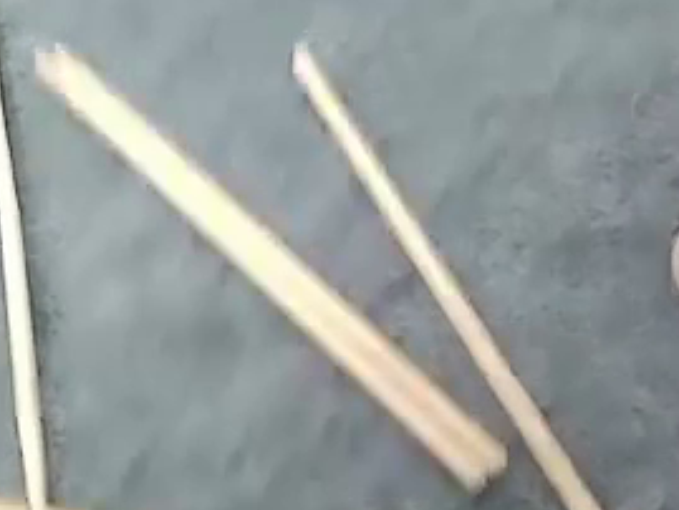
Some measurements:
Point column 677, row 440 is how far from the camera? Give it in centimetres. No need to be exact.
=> around 26 cm
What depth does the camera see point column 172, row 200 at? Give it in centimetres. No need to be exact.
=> around 32 cm
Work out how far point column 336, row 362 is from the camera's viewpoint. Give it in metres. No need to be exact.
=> around 0.28 m
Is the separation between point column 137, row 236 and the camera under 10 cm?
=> no
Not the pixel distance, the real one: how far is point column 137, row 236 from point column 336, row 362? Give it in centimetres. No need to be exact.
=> around 7 cm
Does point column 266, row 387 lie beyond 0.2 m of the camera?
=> yes
